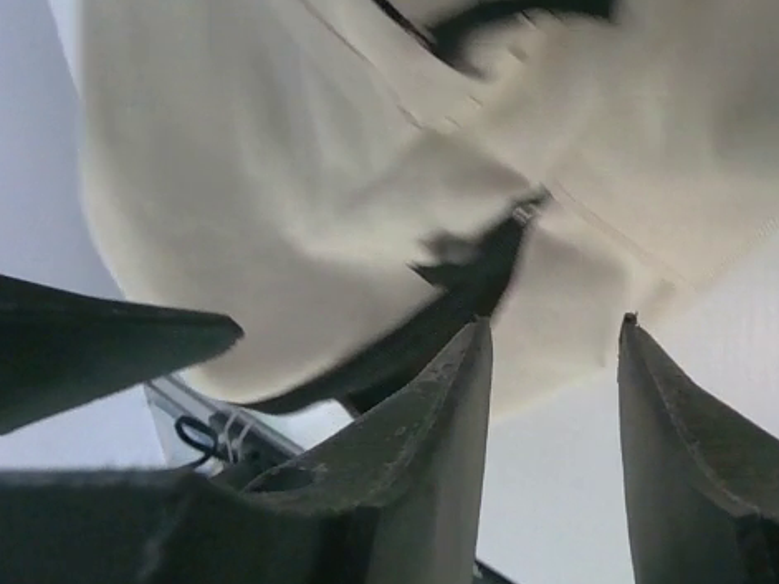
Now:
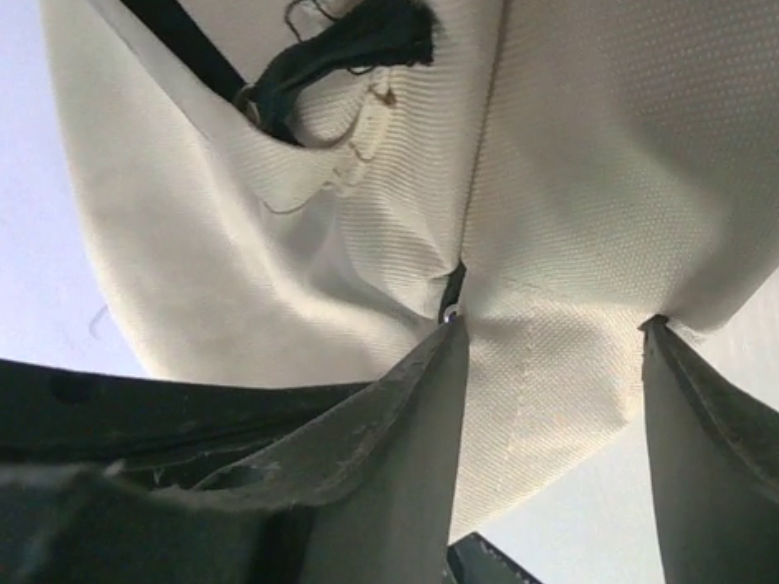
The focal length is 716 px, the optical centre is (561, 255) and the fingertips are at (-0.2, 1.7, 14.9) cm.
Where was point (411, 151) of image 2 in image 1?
[526, 100]
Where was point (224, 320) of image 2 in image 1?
[219, 252]
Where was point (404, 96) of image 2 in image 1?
[538, 55]
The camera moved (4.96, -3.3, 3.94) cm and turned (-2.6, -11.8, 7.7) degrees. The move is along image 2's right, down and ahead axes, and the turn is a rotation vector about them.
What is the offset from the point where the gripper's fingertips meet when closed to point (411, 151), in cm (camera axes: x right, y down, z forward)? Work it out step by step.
Same point in image 1: (526, 100)
Lens distortion: small
Corrected for the turn = (526, 100) rotated by (2.6, 11.8, -7.7) degrees = (651, 60)
Parallax in x = 651 − 411 = 240 px
Pixels from centre = 651 − 561 = 90 px
Depth = (focal length × move right − pixels from centre × move ahead) / parallax = (716 × 4.96 − 90 × 3.94) / 240 = (3551.36 − 354.6) / 240 = 3196.76 / 240 = 13.3 cm
Right of the camera = (x − centre x) × depth / focal length = (411 − 561) × 13.3 / 716 = -2.8 cm
Down from the camera = (y − centre y) × depth / focal length = (151 − 255) × 13.3 / 716 = -1.9 cm
From the fingertips = (right, down, depth) − fingertips = (-2.8, -1.9, 13.3) − (-0.2, 1.7, 14.9) = (-2.6, -3.6, -1.6) cm
Is that point where the fingertips would close? no
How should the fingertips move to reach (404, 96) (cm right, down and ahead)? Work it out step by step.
Same point in image 1: (538, 55)
Lens distortion: small
Corrected for the turn = (538, 55) rotated by (2.6, 11.8, -7.7) degrees = (657, 12)
Parallax in x = 657 − 404 = 253 px
Pixels from centre = 657 − 561 = 96 px
Depth = (focal length × move right − pixels from centre × move ahead) / parallax = (716 × 4.96 − 96 × 3.94) / 253 = (3551.36 − 378.24) / 253 = 3173.12 / 253 = 12.5 cm
Right of the camera = (x − centre x) × depth / focal length = (404 − 561) × 12.5 / 716 = -2.7 cm
Down from the camera = (y − centre y) × depth / focal length = (96 − 255) × 12.5 / 716 = -2.8 cm
From the fingertips = (right, down, depth) − fingertips = (-2.7, -2.8, 12.5) − (-0.2, 1.7, 14.9) = (-2.5, -4.5, -2.4) cm
Is that point where the fingertips would close? no
